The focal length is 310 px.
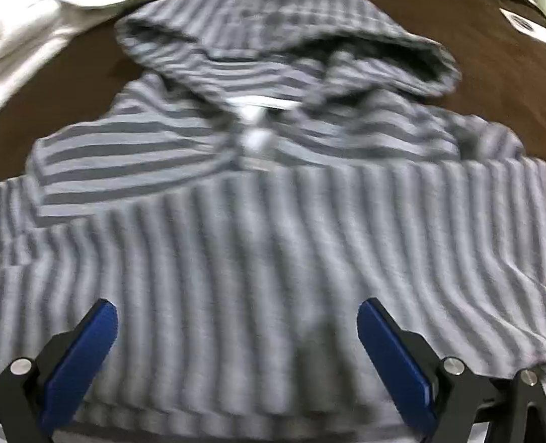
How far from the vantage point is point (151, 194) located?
191 mm

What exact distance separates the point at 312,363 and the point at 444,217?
0.115 metres

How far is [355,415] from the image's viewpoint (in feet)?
0.393

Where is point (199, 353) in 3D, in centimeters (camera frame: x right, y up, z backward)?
(-3.5, -6.5, -13.8)

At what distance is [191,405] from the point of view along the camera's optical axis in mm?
126

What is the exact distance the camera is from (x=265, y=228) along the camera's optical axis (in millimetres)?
165

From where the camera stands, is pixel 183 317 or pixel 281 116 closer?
pixel 183 317

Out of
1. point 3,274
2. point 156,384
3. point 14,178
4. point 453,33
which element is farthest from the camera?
point 453,33

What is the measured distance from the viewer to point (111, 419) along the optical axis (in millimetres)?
121

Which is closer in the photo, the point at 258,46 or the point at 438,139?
the point at 438,139

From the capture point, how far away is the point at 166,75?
0.748 ft

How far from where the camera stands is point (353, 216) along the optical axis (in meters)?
0.169

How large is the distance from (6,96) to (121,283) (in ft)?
1.184

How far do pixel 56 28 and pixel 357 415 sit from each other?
54.1cm

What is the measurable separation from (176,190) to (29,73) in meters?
0.359

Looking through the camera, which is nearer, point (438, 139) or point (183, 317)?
point (183, 317)

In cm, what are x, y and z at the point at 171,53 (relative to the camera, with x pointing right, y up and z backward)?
(-8.9, 15.5, -24.3)

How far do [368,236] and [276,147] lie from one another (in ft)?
0.252

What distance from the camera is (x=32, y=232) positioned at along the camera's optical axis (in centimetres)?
17.5

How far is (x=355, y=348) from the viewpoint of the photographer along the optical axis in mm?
136

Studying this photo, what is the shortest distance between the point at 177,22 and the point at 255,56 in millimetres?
84

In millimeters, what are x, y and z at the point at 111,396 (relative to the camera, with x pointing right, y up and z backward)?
(-81, -93, -127)

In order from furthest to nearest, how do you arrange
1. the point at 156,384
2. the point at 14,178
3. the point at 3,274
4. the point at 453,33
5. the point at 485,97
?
the point at 453,33, the point at 485,97, the point at 14,178, the point at 3,274, the point at 156,384
